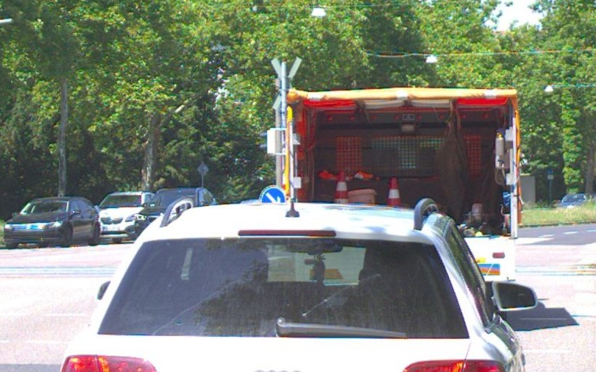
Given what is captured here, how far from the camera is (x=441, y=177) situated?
88.5 ft

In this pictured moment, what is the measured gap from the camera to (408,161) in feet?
88.6

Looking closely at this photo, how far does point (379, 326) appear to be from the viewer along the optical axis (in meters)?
8.17

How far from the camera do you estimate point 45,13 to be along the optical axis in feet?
252

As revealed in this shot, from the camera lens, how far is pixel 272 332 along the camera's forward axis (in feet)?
26.4
